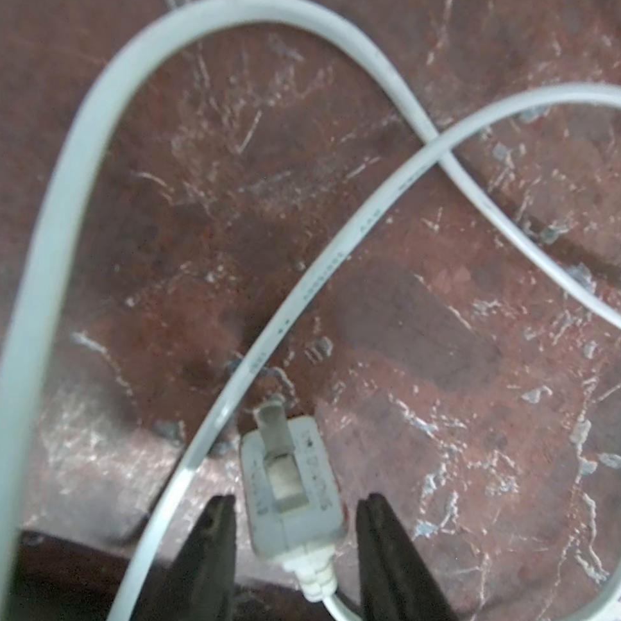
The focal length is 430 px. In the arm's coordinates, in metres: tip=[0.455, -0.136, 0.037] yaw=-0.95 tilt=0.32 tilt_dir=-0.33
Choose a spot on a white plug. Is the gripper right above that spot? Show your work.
White plug: at (306, 516)
Where the gripper would land: (295, 511)
Error right in the picture ≈ -0.001 m
Error up in the picture ≈ 0.011 m
Picture right, in the arm's axes = (cos(yaw), sin(yaw)) = (cos(-0.95), sin(-0.95)) = (0.582, -0.813)
Picture up, in the arm's axes = (-sin(yaw), cos(yaw)) = (0.813, 0.582)
Move = error right × picture right + error up × picture up = -0.001 × (0.582, -0.813) + 0.011 × (0.813, 0.582) = (0.008, 0.007) m
Target = tip + move = (0.455, -0.136) + (0.008, 0.007) = (0.463, -0.129) m
Length of the move = √(0.008² + 0.007²) = 0.011 m
Lined up (within 0.02 m)? 0.011 < 0.02, so yes
